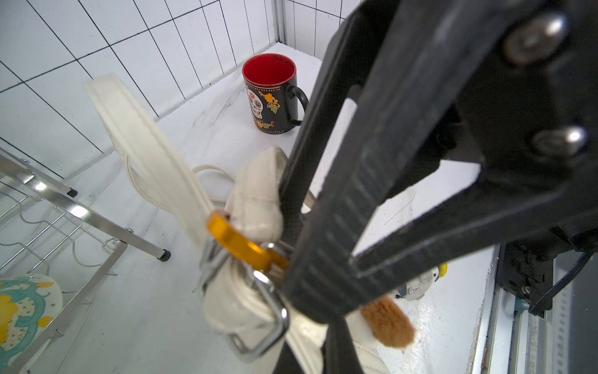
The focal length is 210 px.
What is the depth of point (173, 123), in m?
0.456
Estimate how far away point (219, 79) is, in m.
0.556
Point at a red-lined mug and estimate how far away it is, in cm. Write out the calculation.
Position in the image: (275, 92)
Edges: (248, 99), (297, 87)
Size in the image = √((297 - 248)² + (99 - 87)²) = 50 px
Physical size ≈ 9.6 cm
Depth = focal length × physical size / size in the image = 210 × 9.6 / 50 = 40.3 cm
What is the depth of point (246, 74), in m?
0.393
